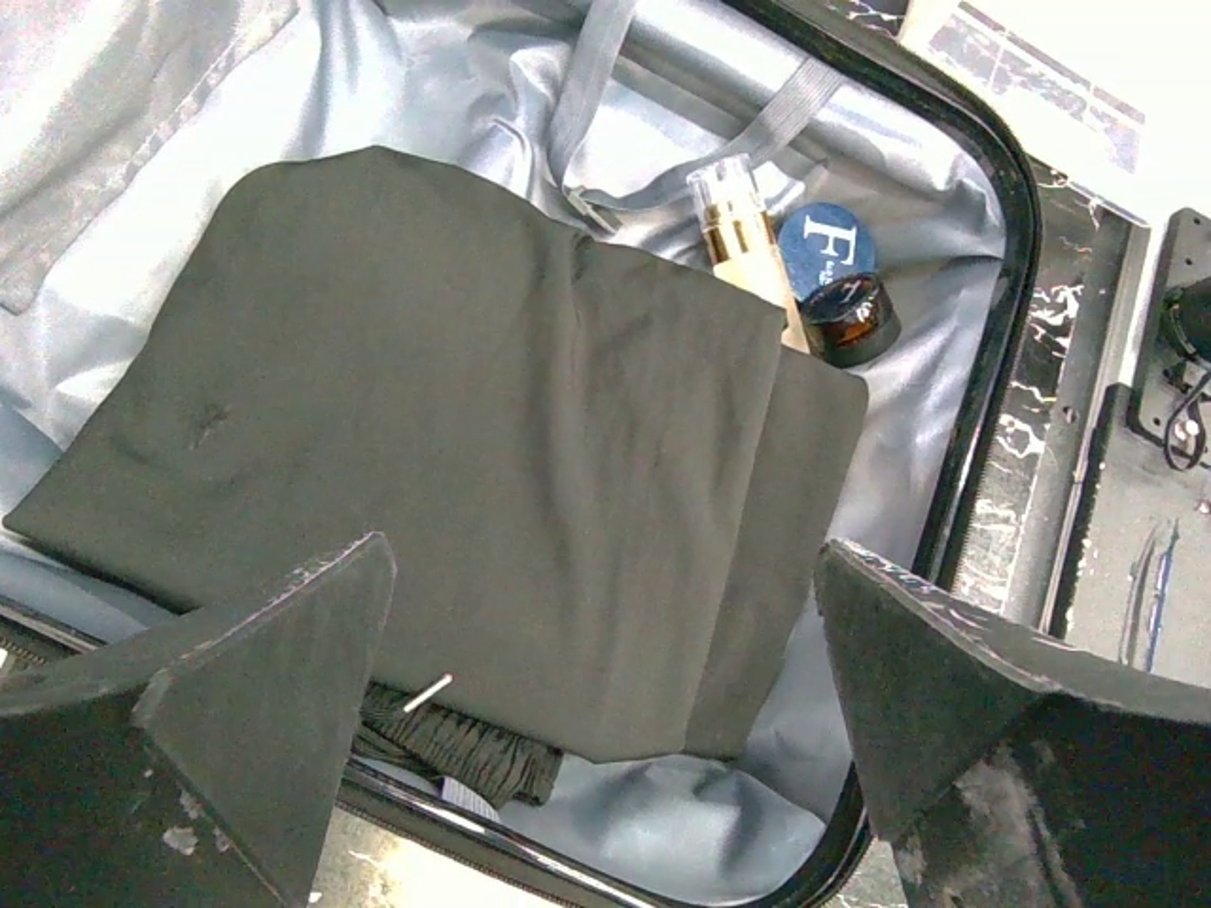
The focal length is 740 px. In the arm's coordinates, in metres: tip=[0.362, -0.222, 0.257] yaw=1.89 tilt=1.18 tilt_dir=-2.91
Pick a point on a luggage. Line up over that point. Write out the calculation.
Luggage: at (456, 84)
Spot straight below the gripper: (519, 623)
Offset right in the picture ≈ -0.046 m
Offset up in the picture ≈ 0.310 m
Picture right, in the arm's axes = (cos(yaw), sin(yaw)) = (cos(1.89), sin(1.89)) = (-0.314, 0.949)
Picture up, in the arm's axes = (-sin(yaw), cos(yaw)) = (-0.949, -0.314)
Move = offset right × picture right + offset up × picture up = -0.046 × (-0.314, 0.949) + 0.310 × (-0.949, -0.314) = (-0.280, -0.141) m
New position = tip + move = (0.362, -0.222) + (-0.280, -0.141) = (0.082, -0.363) m
Distance to move = √((-0.280)² + (-0.141)²) = 0.313 m
Lined up already (within 0.02 m)? 0.313 ≥ 0.02, so no
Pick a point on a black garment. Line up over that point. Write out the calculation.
Black garment: at (392, 350)
Spot straight below the gripper: (519, 623)
Offset right in the picture ≈ -0.062 m
Offset up in the picture ≈ 0.119 m
Picture right, in the arm's axes = (cos(yaw), sin(yaw)) = (cos(1.89), sin(1.89)) = (-0.314, 0.949)
Picture up, in the arm's axes = (-sin(yaw), cos(yaw)) = (-0.949, -0.314)
Move = offset right × picture right + offset up × picture up = -0.062 × (-0.314, 0.949) + 0.119 × (-0.949, -0.314) = (-0.093, -0.096) m
New position = tip + move = (0.362, -0.222) + (-0.093, -0.096) = (0.269, -0.318) m
Distance to move = √((-0.093)² + (-0.096)²) = 0.134 m
Lined up already (within 0.02 m)? 0.134 ≥ 0.02, so no
